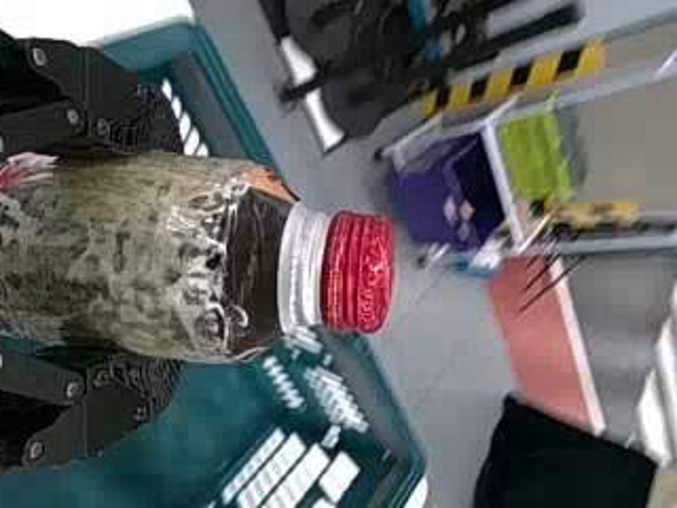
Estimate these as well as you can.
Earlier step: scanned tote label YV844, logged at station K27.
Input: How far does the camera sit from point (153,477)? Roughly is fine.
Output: 0.5m.
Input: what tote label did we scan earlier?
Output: The scanned tote label was YV844.
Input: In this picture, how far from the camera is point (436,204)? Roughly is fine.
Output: 1.8m.
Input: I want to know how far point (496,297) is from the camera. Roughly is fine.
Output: 2.5m.
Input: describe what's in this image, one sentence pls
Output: A black gripper holds a bottle with a red top sideways over a teal crate, with a cart carrying purple and lime-green bins and some yellow-black striped tape in the blurry background.
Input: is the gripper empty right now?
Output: No, it's holding something.
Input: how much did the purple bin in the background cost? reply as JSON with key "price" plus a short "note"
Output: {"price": null, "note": "can't tell the price from a photo"}
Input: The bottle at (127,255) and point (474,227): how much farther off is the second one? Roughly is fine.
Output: 1.8m.
